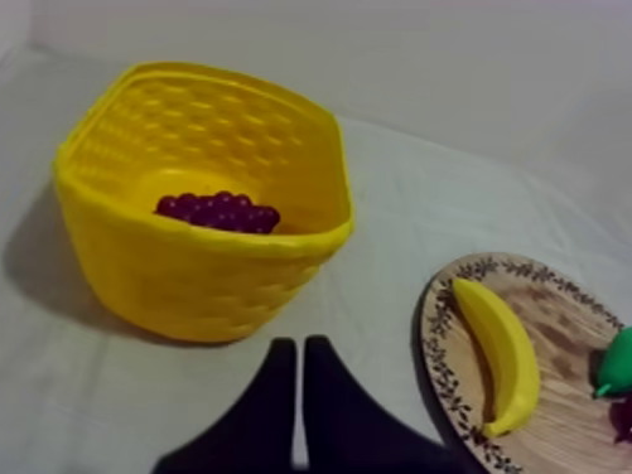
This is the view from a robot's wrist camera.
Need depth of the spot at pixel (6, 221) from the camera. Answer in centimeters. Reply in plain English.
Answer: 35.1 cm or so.
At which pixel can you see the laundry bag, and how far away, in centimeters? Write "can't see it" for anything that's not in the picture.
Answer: can't see it
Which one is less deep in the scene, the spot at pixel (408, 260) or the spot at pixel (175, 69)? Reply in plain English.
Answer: I'd say the spot at pixel (175, 69).
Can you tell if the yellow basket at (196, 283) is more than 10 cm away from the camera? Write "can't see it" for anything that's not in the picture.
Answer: yes
